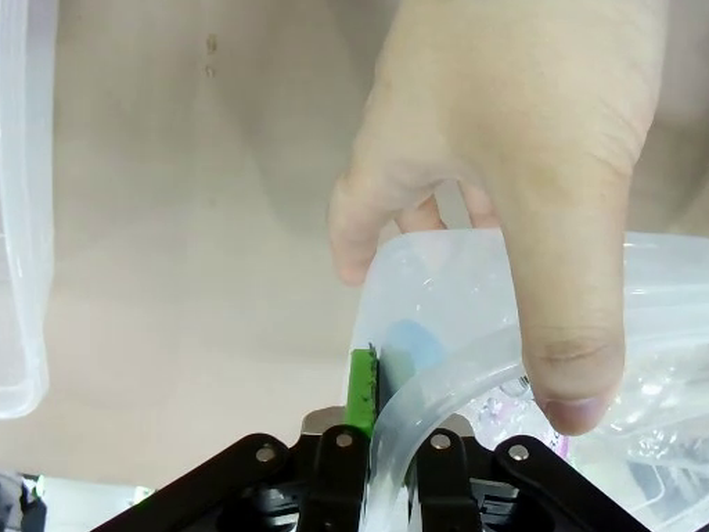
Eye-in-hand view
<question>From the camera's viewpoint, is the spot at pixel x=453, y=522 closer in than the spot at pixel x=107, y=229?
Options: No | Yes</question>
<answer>Yes</answer>
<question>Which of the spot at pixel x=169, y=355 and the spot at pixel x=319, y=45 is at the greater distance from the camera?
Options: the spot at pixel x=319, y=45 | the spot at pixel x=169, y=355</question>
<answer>the spot at pixel x=169, y=355</answer>
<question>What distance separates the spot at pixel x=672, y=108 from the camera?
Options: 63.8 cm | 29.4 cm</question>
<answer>29.4 cm</answer>
